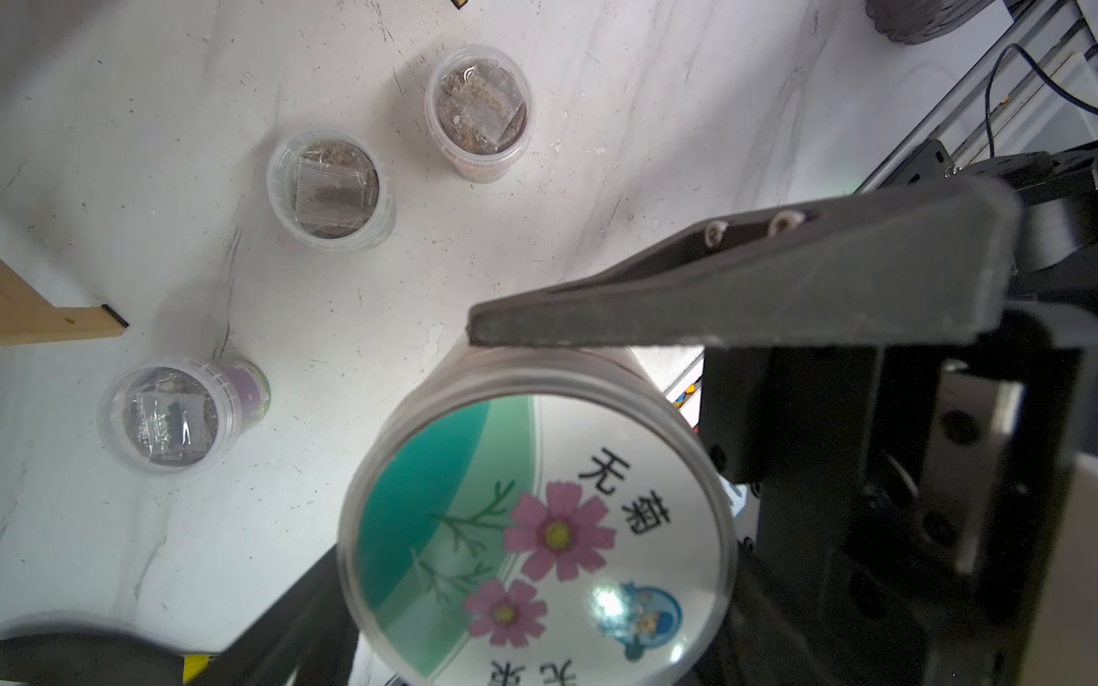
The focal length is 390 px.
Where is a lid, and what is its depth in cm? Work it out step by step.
Pixel: (535, 555)
Endpoints: (340, 540), (733, 540)
Size in the image = 733 - 340 = 393 px
Physical size ~ 7.9 cm
Distance from the camera = focal length * physical size / size in the image = 390 * 7.9 / 393 = 7.8 cm
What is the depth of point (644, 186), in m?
0.33
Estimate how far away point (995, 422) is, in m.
0.07
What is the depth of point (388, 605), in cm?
8.1
